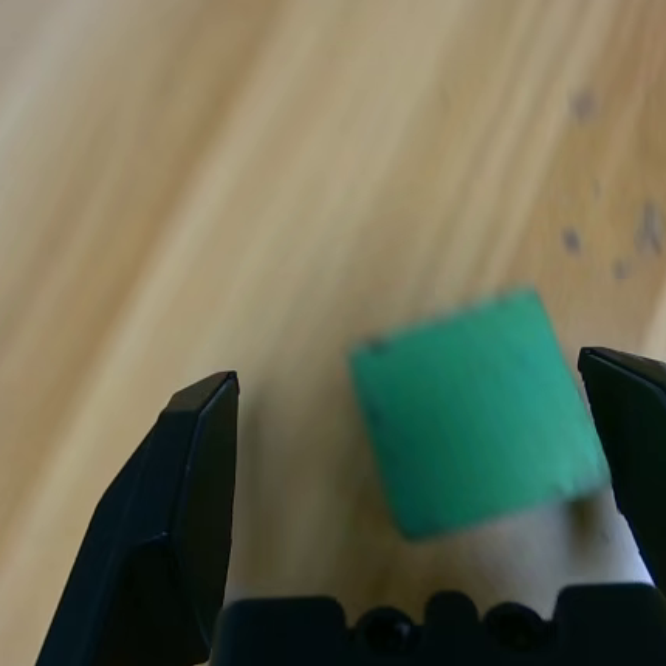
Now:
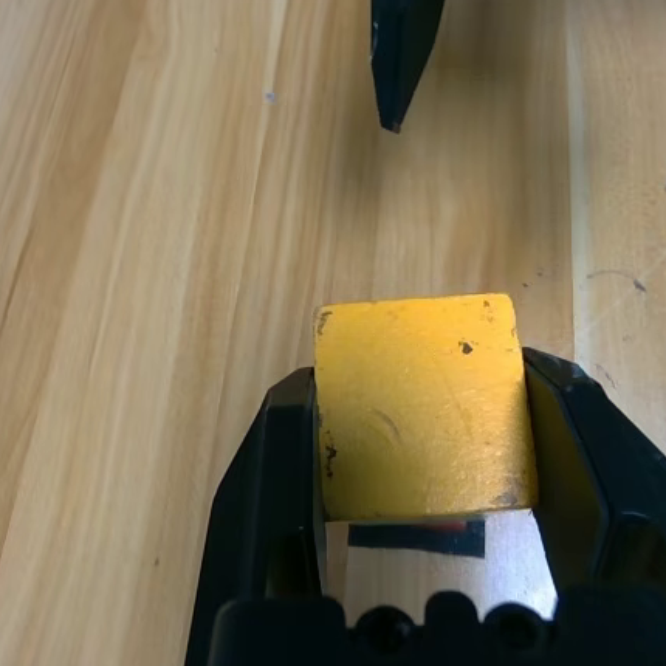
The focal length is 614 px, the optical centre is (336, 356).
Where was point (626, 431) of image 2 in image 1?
on the gripper
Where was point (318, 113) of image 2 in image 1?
out of view
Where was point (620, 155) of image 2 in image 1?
out of view
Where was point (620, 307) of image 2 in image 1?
out of view
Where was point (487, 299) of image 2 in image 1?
moved
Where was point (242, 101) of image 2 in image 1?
out of view
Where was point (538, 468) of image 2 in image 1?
on the gripper
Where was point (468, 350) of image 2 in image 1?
moved
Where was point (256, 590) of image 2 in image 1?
on the gripper
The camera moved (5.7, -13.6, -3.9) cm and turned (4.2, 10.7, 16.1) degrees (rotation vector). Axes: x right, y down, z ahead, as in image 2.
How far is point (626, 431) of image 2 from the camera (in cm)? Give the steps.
In image 1: it moves with the camera, so can't triangulate
Depth by eye ~ 9.3 cm
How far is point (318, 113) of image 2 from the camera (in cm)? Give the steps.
In image 1: out of view, so can't triangulate
Depth by eye ~ 28.2 cm
